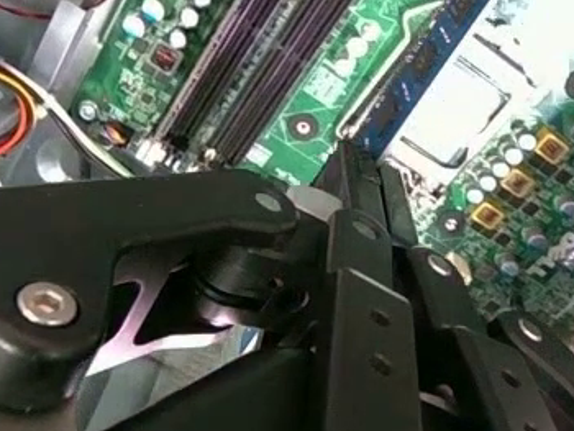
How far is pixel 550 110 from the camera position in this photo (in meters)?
0.244

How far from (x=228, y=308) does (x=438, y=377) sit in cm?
3.8

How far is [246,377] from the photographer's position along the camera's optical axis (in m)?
0.082

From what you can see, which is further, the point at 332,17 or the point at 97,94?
the point at 97,94

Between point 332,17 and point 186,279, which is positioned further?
point 332,17

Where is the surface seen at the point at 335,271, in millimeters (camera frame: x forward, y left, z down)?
(106, -8, 9)

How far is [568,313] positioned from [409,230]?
0.185 metres

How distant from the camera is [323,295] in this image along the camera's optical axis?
0.325ft

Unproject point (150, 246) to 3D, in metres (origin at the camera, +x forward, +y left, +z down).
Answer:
(0.095, 0.020, 0.005)

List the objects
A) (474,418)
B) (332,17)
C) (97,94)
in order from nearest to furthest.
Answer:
1. (474,418)
2. (332,17)
3. (97,94)

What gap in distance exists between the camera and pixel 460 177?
260 mm

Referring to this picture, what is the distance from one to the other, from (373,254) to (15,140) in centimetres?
17.0

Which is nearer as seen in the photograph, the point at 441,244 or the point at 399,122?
the point at 399,122

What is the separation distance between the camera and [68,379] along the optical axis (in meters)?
0.074

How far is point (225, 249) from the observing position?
0.110 meters

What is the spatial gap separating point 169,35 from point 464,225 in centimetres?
14.1

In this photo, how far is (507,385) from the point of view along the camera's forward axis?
9.2 centimetres

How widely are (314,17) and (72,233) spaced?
0.166 meters

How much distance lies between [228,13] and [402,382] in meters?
0.173

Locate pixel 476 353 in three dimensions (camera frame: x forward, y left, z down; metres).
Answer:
(0.097, -0.029, 0.021)

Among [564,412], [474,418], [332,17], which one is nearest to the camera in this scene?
[474,418]

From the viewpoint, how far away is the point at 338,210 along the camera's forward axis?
12.9 centimetres

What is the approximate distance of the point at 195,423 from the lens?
72mm
